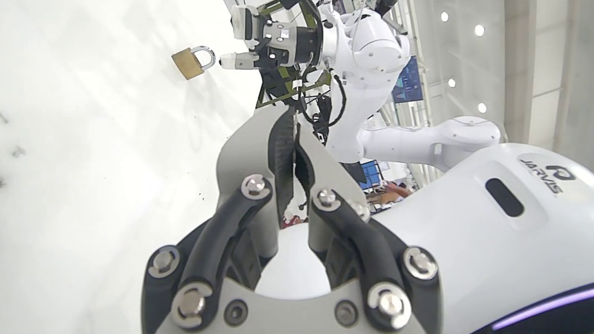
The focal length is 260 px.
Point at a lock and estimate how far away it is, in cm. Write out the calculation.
Pixel: (184, 59)
Endpoints: (189, 47), (201, 74)
Size in pixels = sqrt((201 - 189)^2 + (74 - 47)^2) = 30 px
Actual size: about 4.4 cm
Depth = focal length * actual size / size in pixels = 260 * 4.4 / 30 = 38.1 cm
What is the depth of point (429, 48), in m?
5.327
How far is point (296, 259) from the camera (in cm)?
43.1
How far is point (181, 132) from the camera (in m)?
0.375
